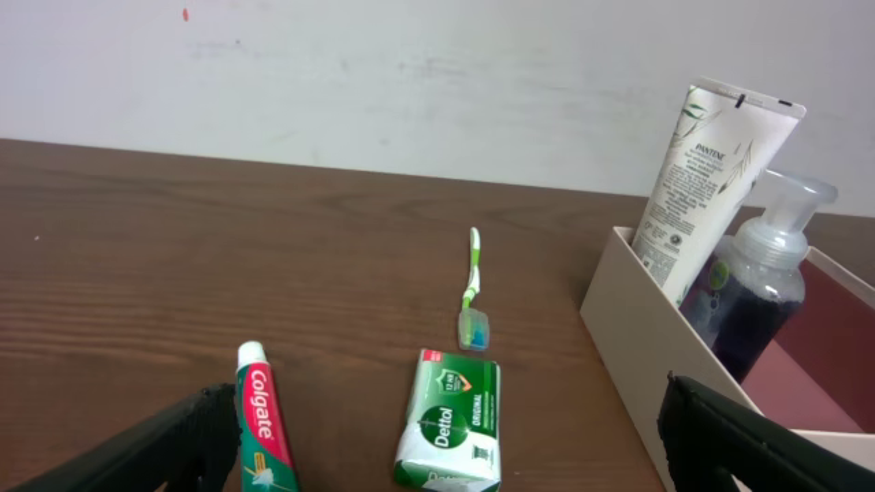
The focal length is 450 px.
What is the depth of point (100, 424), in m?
0.25
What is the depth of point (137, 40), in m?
0.50
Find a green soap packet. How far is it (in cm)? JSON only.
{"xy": [447, 459], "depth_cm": 23.7}
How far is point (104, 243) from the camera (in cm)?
39.7
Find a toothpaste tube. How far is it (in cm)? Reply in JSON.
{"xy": [265, 453], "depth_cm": 23.6}
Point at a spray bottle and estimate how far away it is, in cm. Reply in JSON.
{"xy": [745, 298], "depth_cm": 29.8}
